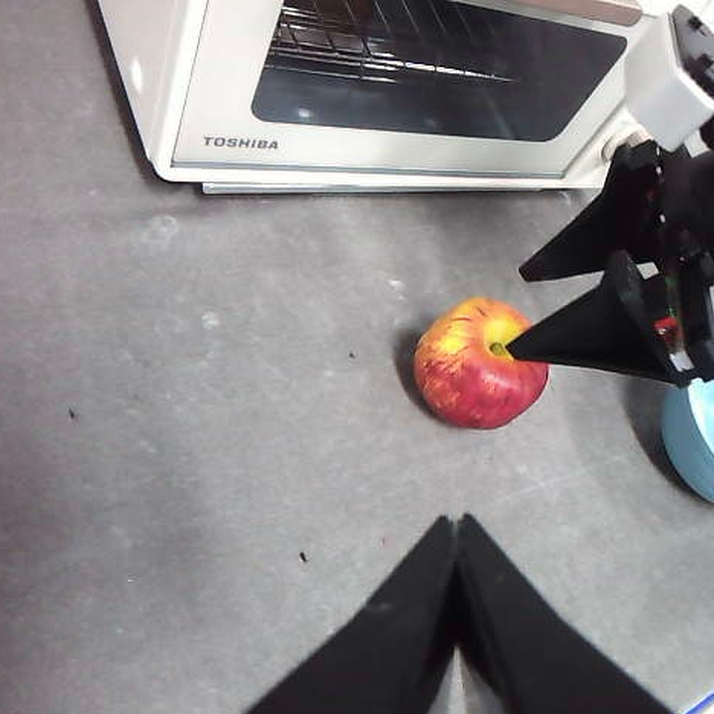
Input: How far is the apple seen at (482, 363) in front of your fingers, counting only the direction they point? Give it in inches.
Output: 9.7in
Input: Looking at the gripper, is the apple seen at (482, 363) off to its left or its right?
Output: right
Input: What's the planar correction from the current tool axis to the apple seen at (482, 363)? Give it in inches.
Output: 0.5in right, 2.3in down
